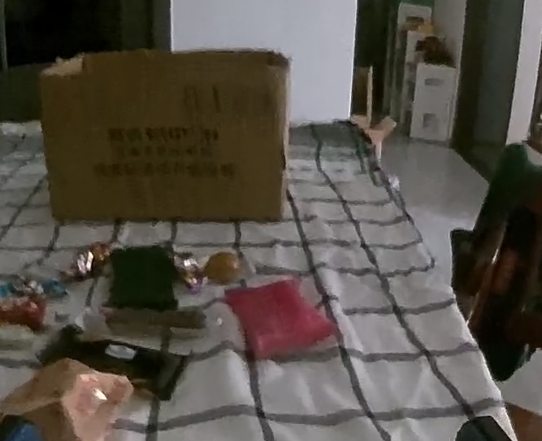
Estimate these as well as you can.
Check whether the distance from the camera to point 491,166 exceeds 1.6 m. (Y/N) Y
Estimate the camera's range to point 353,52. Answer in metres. approximately 1.54 m
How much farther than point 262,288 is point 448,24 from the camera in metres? approximately 3.17 m
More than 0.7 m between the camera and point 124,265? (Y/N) N
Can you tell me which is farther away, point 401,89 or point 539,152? point 401,89
